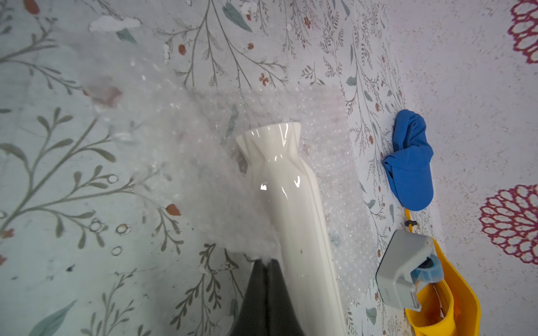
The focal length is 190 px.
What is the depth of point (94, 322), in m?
0.105
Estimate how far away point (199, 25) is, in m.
0.163
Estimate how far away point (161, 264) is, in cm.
12.6
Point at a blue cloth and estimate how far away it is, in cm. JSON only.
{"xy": [406, 163], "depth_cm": 32.9}
